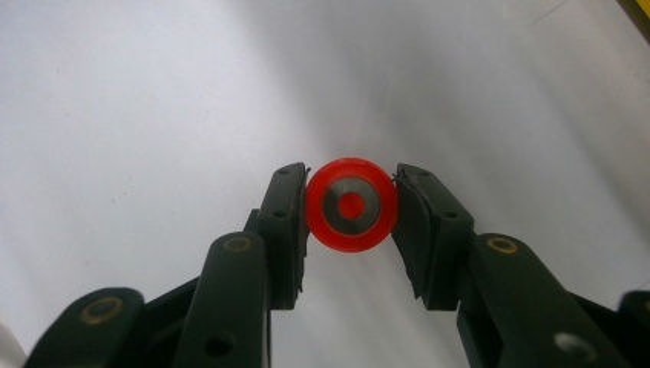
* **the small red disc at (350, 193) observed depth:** 9 centimetres
